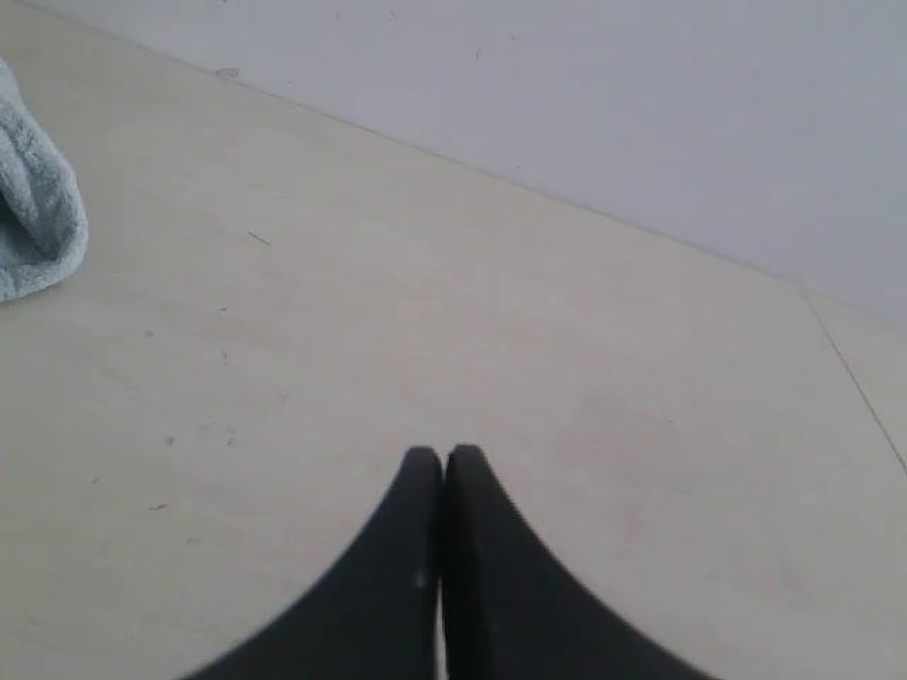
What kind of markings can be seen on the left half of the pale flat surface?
It has scattered small dark marks and scuffs.
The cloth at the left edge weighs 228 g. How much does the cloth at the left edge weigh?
228 g
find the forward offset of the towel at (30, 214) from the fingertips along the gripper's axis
26.7 cm
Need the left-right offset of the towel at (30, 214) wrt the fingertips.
21.8 cm left
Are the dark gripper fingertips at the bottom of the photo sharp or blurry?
The gripper fingertips look blurry.
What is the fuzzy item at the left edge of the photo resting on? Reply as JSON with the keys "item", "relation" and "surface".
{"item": "grey cloth", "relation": "on", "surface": "pale tabletop"}
